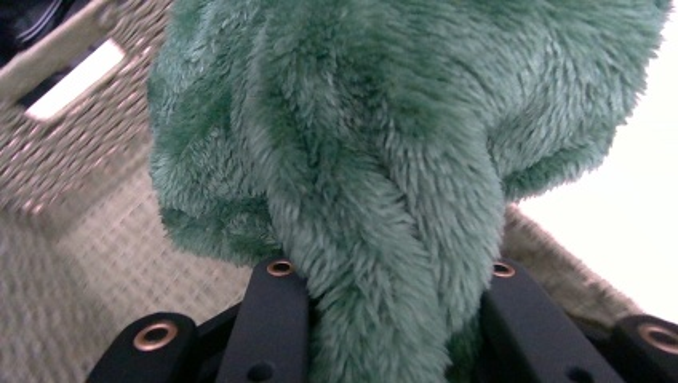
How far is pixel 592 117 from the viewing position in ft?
0.27

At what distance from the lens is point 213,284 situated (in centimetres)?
28.8

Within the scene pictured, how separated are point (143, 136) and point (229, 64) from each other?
0.30m

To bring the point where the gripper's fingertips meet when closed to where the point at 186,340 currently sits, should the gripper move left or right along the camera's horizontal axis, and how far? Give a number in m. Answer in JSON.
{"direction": "left", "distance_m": 0.036}

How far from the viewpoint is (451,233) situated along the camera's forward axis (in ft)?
0.22

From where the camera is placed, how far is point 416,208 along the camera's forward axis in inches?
2.70

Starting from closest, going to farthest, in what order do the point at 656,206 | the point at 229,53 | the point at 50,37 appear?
1. the point at 229,53
2. the point at 50,37
3. the point at 656,206

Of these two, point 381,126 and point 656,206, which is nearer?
point 381,126

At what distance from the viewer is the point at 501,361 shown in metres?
0.06

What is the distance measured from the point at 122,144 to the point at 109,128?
0.02 m

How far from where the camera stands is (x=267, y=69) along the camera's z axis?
0.08 meters

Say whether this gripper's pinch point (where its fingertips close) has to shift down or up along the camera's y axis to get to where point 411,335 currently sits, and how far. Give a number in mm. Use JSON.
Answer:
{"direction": "down", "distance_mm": 19}

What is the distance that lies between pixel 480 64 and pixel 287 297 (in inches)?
2.41

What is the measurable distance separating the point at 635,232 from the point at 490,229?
0.28 m

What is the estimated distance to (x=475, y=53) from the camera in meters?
0.07

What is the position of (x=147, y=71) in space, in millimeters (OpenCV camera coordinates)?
(-166, -105, 298)

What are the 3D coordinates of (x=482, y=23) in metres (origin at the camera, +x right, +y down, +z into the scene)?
(0.030, -0.035, 0.072)

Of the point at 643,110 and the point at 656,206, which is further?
the point at 643,110

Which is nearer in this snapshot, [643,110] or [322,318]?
[322,318]

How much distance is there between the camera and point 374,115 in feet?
0.24

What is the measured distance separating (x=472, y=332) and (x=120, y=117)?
1.129 ft

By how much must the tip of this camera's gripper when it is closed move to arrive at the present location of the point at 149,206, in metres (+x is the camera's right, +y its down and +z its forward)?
(-0.183, 0.006, 0.202)

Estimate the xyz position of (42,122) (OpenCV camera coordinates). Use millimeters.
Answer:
(-235, -55, 272)

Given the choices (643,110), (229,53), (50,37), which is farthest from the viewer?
(643,110)

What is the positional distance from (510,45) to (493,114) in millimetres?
15

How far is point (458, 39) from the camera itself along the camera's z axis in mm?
71

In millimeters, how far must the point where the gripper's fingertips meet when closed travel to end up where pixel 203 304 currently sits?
226
